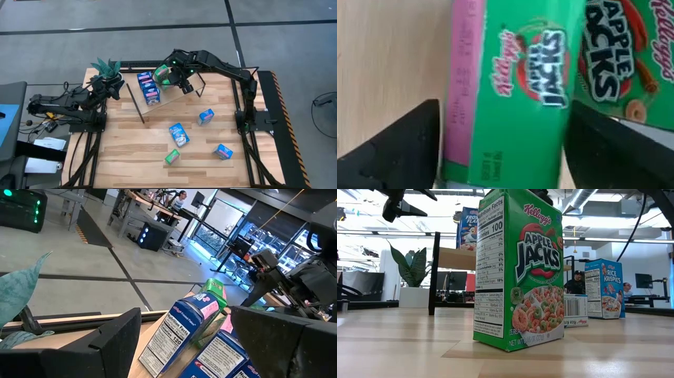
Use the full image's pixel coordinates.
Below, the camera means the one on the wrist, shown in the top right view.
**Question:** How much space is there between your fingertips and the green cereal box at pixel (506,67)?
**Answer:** approx 2.7 centimeters

